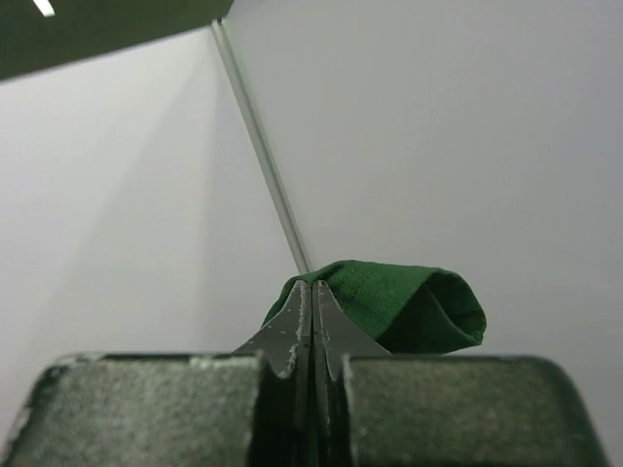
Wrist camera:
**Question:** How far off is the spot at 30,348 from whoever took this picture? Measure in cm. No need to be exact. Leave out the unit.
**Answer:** 72

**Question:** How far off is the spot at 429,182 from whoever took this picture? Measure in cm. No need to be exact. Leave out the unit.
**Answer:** 49

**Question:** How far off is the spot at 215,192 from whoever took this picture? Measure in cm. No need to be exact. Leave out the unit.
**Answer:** 81

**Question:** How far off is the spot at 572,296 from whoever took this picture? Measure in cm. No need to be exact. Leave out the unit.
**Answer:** 39

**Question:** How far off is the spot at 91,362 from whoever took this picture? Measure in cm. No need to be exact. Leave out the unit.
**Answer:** 3

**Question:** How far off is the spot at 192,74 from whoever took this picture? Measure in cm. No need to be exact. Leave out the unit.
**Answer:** 74

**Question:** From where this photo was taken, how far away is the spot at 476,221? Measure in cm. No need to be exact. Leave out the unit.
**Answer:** 45

